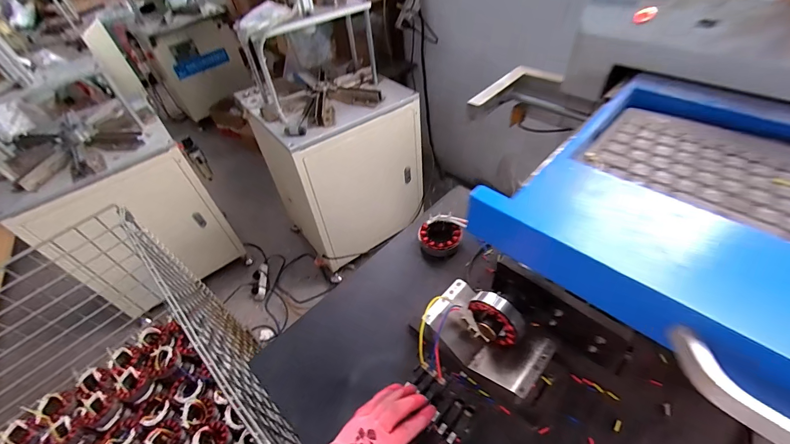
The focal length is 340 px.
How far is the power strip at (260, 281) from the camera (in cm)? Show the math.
Endpoints: (263, 262), (258, 300)
True span ≈ 18.4 cm
Span in the image = sqrt((263 - 258)^2 + (300 - 262)^2) = 38 px
Depth = focal length * true span / span in the image = 340 * 18.4 / 38 = 164.6 cm
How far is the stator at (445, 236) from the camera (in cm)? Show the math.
Endpoints: (417, 234), (463, 234)
True span ≈ 9.5 cm
Span in the image = 463 - 417 = 46 px
Depth = focal length * true span / span in the image = 340 * 9.5 / 46 = 70.2 cm
